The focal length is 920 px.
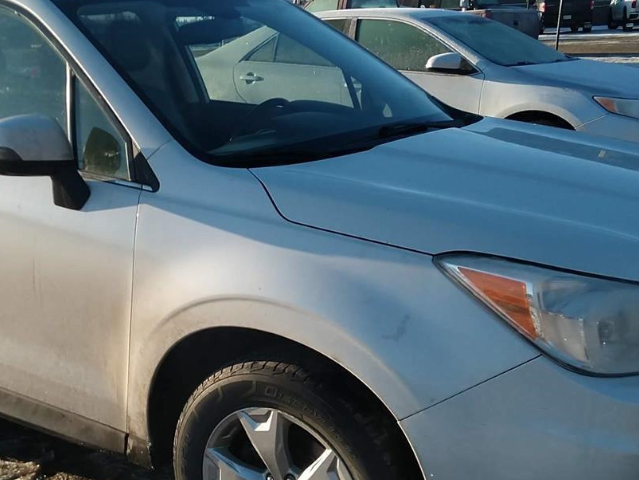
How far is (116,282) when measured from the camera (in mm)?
2698

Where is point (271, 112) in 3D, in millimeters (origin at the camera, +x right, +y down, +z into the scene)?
(-165, -429, 3142)

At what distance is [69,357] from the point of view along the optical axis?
2.86 metres

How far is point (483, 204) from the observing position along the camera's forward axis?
99.2 inches

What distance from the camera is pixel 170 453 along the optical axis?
284 cm

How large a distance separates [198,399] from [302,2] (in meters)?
17.9

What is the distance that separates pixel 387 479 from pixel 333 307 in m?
0.44

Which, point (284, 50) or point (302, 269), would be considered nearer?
point (302, 269)

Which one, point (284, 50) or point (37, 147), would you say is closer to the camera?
point (37, 147)

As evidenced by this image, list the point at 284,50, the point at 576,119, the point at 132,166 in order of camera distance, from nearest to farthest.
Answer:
the point at 132,166 → the point at 284,50 → the point at 576,119

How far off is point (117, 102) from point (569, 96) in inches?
209

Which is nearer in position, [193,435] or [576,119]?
[193,435]

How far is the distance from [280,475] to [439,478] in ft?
1.47

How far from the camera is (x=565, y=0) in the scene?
3883cm

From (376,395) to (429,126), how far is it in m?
1.43

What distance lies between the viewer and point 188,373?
8.88 feet

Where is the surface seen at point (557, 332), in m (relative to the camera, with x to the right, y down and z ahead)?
(0.55, 0.22, 2.22)

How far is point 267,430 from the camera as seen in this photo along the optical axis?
2457mm

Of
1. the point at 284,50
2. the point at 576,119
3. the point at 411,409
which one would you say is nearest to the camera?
the point at 411,409

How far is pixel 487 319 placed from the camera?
2.23 m

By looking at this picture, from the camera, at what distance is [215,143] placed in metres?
2.82

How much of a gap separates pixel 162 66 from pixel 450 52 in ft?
17.2

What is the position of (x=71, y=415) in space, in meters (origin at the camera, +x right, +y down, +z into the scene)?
(-0.81, 0.57, 2.93)
